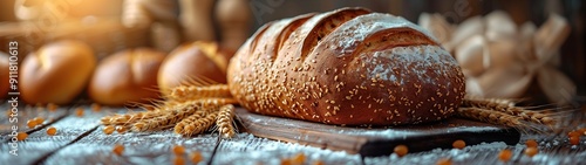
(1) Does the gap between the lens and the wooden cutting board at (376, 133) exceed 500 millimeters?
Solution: yep
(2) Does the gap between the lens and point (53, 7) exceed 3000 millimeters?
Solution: nope
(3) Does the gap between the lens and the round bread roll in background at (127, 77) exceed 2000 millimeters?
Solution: nope
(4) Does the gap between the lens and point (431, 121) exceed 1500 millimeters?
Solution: nope
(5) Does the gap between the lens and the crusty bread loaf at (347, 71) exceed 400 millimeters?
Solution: yep
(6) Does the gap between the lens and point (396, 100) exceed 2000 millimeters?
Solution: nope
